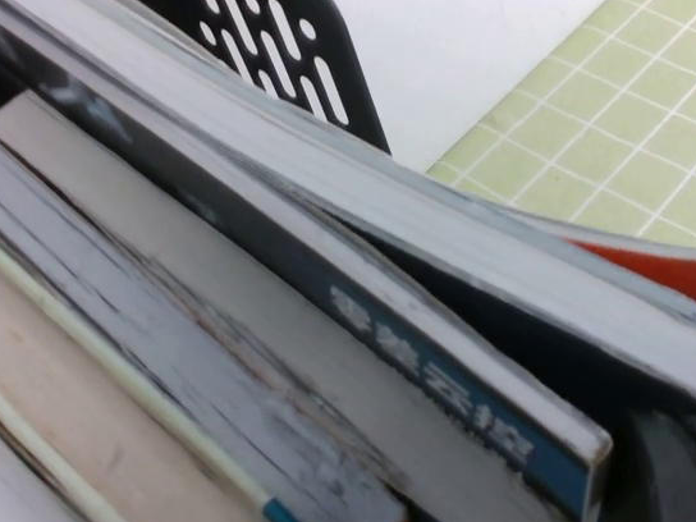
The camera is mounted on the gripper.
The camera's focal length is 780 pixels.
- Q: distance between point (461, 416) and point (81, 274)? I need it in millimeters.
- 84 mm
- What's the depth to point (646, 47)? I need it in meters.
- 0.535 m
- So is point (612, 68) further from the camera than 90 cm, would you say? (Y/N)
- N
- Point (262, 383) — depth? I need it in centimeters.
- 13.8 cm
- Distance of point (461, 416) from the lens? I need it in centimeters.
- 12.2 cm
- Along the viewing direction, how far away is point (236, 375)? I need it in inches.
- 5.5 in
